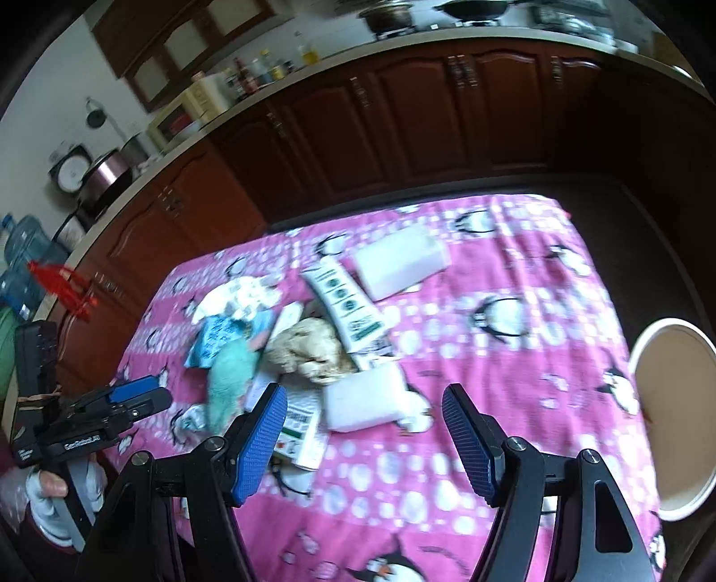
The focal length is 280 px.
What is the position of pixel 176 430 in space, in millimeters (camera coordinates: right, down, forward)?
(-241, 148, 284)

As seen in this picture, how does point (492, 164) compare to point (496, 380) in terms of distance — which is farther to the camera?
point (492, 164)

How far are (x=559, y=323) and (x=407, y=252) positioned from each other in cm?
16.0

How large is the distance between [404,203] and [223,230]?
91.0 cm

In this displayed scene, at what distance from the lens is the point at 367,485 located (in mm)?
180

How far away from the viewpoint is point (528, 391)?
0.176 meters

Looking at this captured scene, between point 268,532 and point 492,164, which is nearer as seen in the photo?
point 268,532

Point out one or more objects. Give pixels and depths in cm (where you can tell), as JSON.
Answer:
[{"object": "cream bin", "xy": [671, 421]}, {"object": "white box", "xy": [362, 398], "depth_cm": 19.6}, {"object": "long white-green carton", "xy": [349, 305], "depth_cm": 22.7}, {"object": "brown crumpled wad", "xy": [309, 349], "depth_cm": 20.0}]

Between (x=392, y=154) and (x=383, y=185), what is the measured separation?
17.7 cm

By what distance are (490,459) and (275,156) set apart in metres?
1.420

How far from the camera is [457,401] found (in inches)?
3.92

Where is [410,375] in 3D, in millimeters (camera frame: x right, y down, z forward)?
(42, 48, 226)

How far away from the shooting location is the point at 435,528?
13.7 centimetres

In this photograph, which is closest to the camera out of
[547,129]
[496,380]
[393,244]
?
[496,380]

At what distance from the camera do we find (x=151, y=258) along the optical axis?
0.815 meters

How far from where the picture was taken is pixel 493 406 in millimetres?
183

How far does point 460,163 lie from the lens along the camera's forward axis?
106.0cm

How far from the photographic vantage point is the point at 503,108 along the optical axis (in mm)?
780
